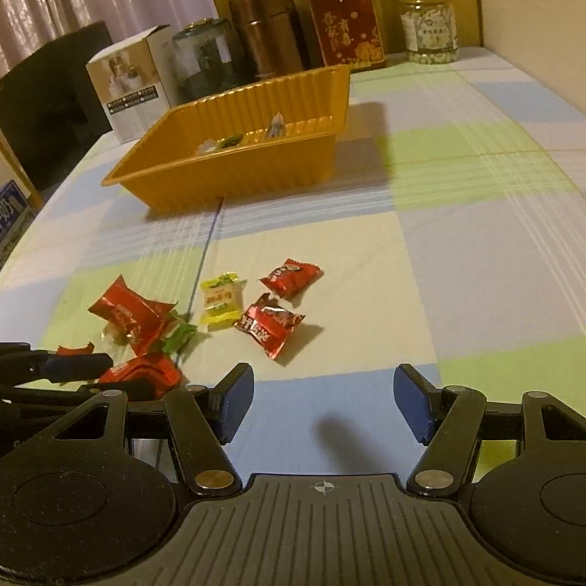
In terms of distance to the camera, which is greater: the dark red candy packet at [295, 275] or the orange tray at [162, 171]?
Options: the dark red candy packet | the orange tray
the orange tray
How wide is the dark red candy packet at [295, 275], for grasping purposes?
2.2 cm
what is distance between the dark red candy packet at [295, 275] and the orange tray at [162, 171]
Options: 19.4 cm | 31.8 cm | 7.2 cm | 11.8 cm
19.4 cm
